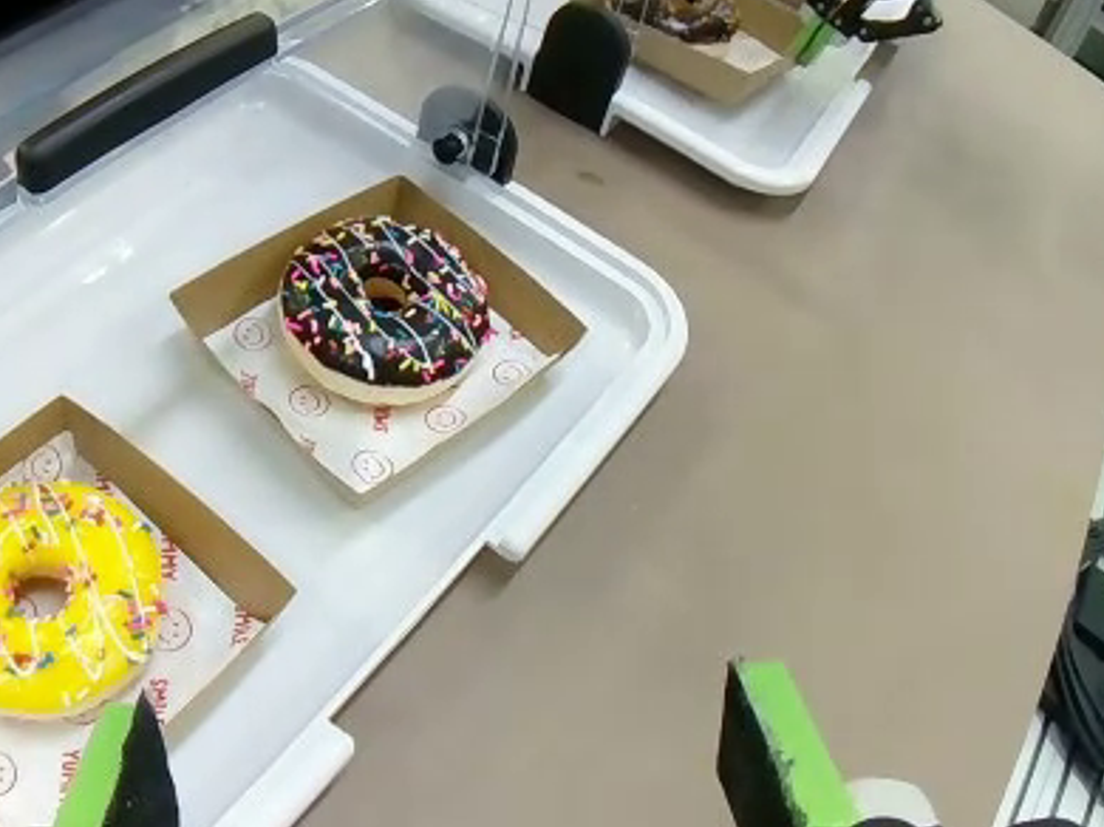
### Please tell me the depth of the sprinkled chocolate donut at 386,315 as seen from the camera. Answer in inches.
17.4 in.

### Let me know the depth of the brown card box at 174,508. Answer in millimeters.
387 mm.

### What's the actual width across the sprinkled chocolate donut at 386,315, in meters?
0.088 m.

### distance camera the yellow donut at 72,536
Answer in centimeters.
35.8 cm.

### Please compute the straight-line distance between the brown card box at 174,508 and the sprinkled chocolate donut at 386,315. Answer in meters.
0.124 m.

